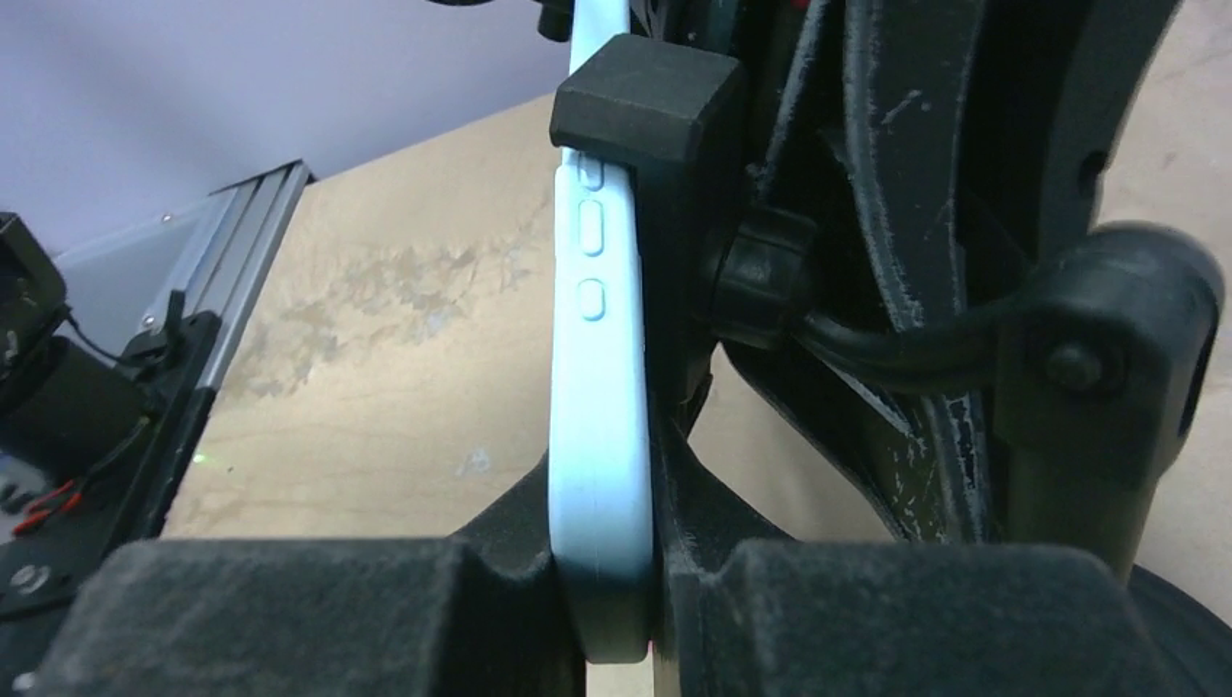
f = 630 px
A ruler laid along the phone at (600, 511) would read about 7 centimeters.
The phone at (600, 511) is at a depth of 7 centimeters.
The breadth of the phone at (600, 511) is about 1 centimeter.
